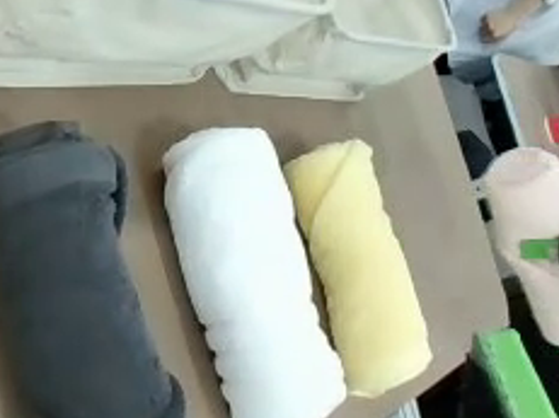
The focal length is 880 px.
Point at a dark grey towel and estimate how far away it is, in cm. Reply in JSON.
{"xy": [105, 404], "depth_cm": 41.8}
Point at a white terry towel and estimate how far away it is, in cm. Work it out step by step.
Location: (228, 201)
Opposite edges: (192, 297), (306, 263)
Span in pixels = sqrt((306 - 192)^2 + (297 - 263)^2) = 119 px
Physical span: about 8.1 cm
Distance = focal length * physical span / span in pixels = 880 * 8.1 / 119 = 59.9 cm
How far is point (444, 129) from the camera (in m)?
1.156
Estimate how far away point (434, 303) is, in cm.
93.7
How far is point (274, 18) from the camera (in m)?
0.582
